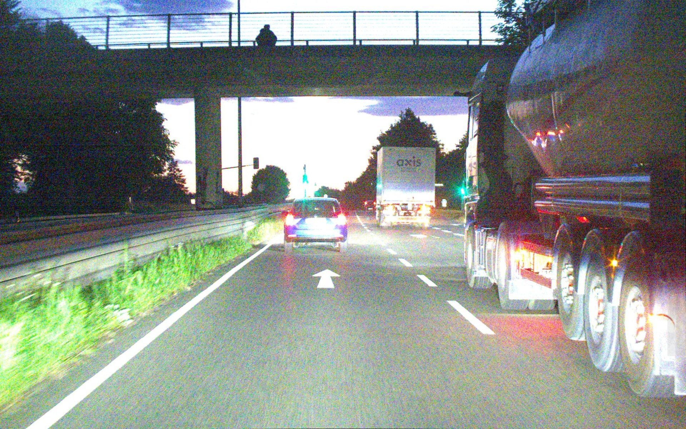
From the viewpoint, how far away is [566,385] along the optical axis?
31.5 ft

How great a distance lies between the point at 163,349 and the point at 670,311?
500 cm

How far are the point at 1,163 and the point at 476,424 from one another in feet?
205

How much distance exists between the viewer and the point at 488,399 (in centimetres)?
893

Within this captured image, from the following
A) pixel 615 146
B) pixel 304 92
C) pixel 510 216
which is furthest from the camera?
pixel 304 92

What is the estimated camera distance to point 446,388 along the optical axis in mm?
9482

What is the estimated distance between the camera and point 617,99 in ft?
32.9

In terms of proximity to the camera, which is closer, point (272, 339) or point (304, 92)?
point (272, 339)

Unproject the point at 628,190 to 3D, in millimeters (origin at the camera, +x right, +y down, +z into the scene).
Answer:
(2307, -160, 9809)

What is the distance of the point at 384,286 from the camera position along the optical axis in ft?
62.9

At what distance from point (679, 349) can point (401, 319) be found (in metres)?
6.27

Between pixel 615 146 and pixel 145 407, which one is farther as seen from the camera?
pixel 615 146

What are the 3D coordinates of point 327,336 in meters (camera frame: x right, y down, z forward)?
(-0.14, 1.31, 12.85)

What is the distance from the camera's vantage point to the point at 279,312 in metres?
15.1

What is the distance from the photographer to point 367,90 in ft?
129

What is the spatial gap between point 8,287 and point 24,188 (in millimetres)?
66095

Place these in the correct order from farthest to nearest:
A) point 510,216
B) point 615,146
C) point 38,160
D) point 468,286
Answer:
point 38,160 > point 468,286 > point 510,216 > point 615,146

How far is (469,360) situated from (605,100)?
2.58 meters

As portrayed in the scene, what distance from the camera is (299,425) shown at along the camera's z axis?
7901 millimetres

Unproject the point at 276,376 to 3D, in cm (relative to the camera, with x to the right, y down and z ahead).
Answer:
(-53, 135, 995)

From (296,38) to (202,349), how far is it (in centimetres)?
3086

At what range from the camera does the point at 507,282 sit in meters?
16.8

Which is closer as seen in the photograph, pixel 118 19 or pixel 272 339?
pixel 272 339
